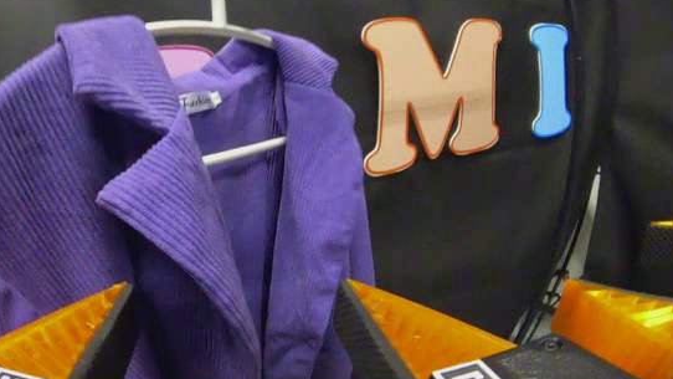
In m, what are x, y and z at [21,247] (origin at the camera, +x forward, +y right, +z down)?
(0.115, -0.115, 0.033)

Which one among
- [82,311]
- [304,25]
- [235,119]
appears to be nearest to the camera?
[82,311]

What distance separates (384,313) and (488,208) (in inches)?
27.55

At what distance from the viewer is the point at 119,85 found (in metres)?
0.132

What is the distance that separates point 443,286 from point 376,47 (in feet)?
1.781

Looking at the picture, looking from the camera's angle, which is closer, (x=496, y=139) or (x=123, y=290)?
(x=123, y=290)

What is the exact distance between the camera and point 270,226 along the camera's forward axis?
311 millimetres

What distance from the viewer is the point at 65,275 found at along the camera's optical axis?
0.131 m

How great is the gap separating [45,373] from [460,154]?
725mm

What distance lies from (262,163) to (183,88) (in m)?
0.086

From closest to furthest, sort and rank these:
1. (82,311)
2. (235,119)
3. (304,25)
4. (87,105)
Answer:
1. (82,311)
2. (87,105)
3. (235,119)
4. (304,25)

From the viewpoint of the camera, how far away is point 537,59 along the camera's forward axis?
0.718 m

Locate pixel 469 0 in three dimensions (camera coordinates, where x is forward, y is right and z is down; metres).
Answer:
(0.640, 0.273, -0.373)

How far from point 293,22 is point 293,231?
42.1 cm

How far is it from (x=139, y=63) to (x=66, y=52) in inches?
1.30

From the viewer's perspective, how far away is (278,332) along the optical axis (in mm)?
322

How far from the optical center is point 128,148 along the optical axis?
149mm

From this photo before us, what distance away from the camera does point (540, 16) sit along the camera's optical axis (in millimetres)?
694

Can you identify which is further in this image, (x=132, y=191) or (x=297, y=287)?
(x=297, y=287)

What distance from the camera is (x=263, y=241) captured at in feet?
1.025

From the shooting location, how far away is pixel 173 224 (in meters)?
0.130

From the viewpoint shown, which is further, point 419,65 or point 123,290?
point 419,65

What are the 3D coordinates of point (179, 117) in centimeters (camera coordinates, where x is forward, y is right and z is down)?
(14.9, -6.3, -3.2)
